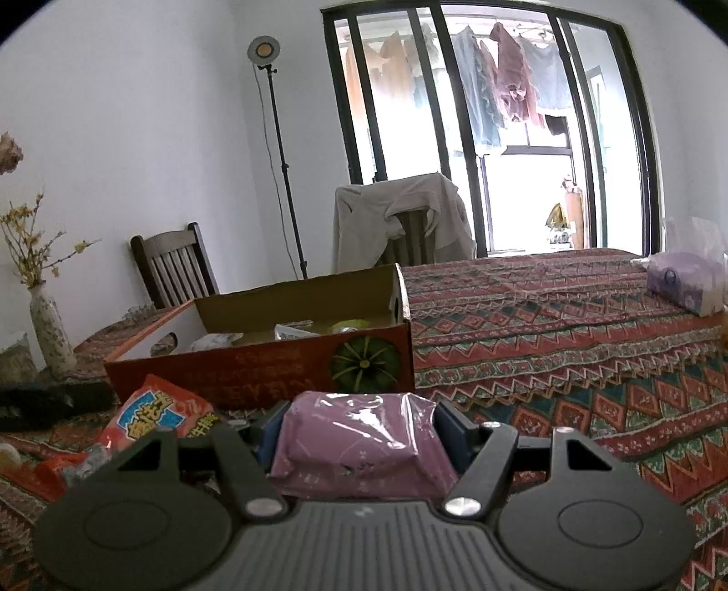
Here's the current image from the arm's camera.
**Question:** Which is further into the scene, the spot at pixel column 338, row 159 or the spot at pixel column 489, row 544? Reply in plain English.
**Answer:** From the camera's viewpoint, the farther of the spot at pixel column 338, row 159 and the spot at pixel column 489, row 544 is the spot at pixel column 338, row 159.

**Question:** Which has more distance from the camera: the spot at pixel column 134, row 255 or the spot at pixel column 411, row 381? Reply in plain English.
**Answer:** For the spot at pixel column 411, row 381 versus the spot at pixel column 134, row 255, the deeper object is the spot at pixel column 134, row 255.

**Question:** between the spot at pixel column 110, row 132 and the spot at pixel column 524, row 406 which is further from camera
Reply in plain English.
**Answer:** Comparing the spot at pixel column 524, row 406 and the spot at pixel column 110, row 132, the more distant object is the spot at pixel column 110, row 132.

**Question:** How far away does the spot at pixel column 180, row 273 sit from the point where this was shot in inches? Reply in plain English.
**Answer:** The photo places the spot at pixel column 180, row 273 at a depth of 42.7 in.

